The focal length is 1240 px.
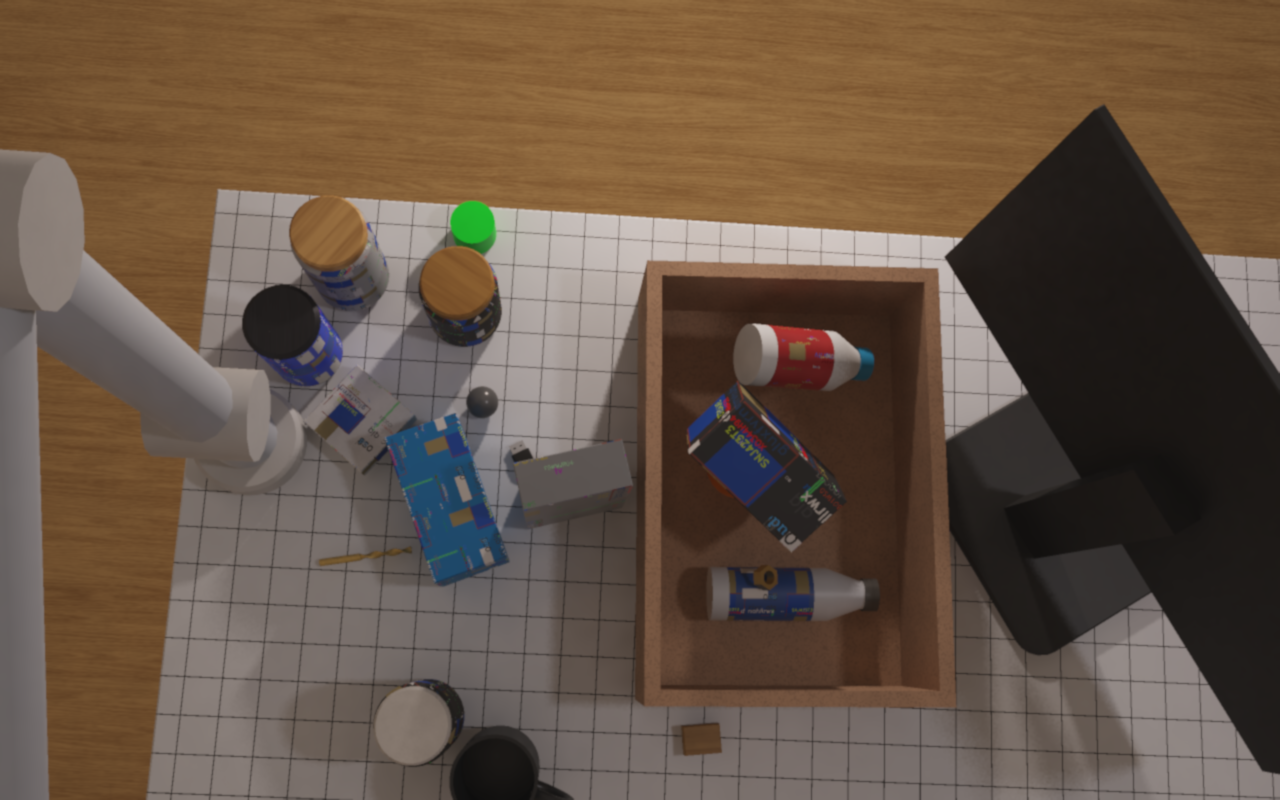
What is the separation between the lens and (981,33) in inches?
89.21

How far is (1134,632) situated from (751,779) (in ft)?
1.282

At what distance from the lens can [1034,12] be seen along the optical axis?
228.1 cm

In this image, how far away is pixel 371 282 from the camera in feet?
3.689

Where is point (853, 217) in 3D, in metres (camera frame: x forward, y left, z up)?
(2.181, -0.376, 0.322)

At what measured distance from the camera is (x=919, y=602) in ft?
3.589

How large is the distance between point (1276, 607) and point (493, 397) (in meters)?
0.664

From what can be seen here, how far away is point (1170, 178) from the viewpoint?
7.337 feet

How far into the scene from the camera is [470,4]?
7.247 ft

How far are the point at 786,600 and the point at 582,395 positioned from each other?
27.1 cm

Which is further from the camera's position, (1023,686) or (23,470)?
(1023,686)

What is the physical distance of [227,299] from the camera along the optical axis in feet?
3.853

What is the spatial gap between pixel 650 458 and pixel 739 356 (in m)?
0.122

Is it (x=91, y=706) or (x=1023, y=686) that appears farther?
(x=91, y=706)

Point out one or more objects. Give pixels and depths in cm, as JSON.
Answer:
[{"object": "monitor", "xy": [1127, 424], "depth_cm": 94.2}, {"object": "box", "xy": [764, 466], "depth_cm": 102.5}]

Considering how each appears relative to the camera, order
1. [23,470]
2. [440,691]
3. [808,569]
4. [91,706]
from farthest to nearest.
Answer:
[91,706] → [808,569] → [440,691] → [23,470]

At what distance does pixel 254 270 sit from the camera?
3.876 feet

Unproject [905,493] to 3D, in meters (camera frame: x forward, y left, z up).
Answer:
(1.145, -0.246, -0.086)
